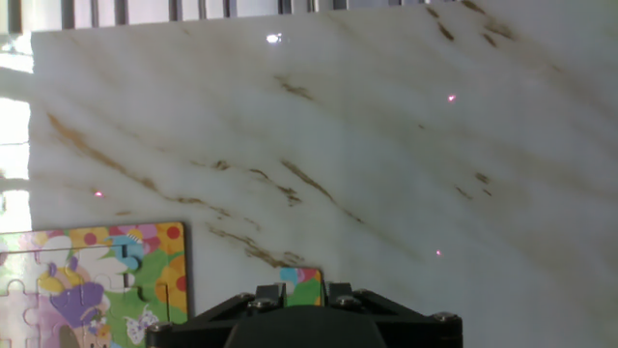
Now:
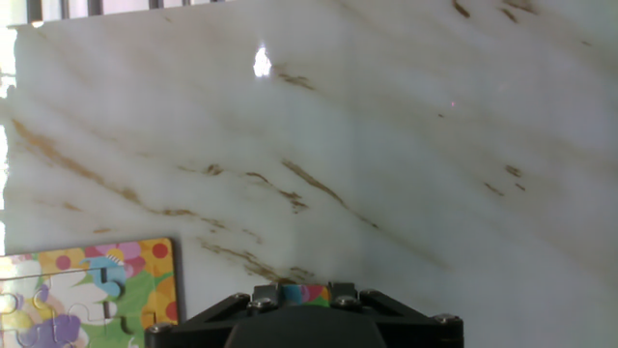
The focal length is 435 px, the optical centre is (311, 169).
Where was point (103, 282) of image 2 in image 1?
[124, 257]
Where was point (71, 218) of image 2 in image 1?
[98, 202]
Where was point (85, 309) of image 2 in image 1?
[108, 279]
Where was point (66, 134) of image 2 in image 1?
[94, 128]
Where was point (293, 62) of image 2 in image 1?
[294, 74]
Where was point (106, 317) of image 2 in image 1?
[126, 286]
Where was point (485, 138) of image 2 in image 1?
[459, 149]
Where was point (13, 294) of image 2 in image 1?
[47, 263]
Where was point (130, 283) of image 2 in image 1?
[147, 259]
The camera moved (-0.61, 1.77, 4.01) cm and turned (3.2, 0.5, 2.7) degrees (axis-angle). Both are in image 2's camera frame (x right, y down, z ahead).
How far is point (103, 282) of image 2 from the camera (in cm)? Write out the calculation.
In image 1: (124, 257)
Lens distortion: small
Without the rotation = (124, 257) rotated by (-3.2, -0.5, -2.7) degrees = (122, 292)
Shift in x = 122 − 103 = 19 px
Pixels from centre = 122 − 311 = -189 px
Depth = (focal length × move right − pixels from centre × move ahead) / shift = (435 × (-0.61) − (-189) × 4.01) / 19 = (-265.35 − (-757.89)) / 19 = 492.54 / 19 = 25.9 cm
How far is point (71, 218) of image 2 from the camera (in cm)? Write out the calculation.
In image 1: (98, 202)
Lens distortion: small
Without the rotation = (98, 202) rotated by (-3.2, -0.5, -2.7) degrees = (94, 237)
Shift in x = 94 − 71 = 23 px
Pixels from centre = 94 − 311 = -217 px
Depth = (focal length × move right − pixels from centre × move ahead) / shift = (435 × (-0.61) − (-217) × 4.01) / 23 = (-265.35 − (-870.17)) / 23 = 604.82 / 23 = 26.3 cm
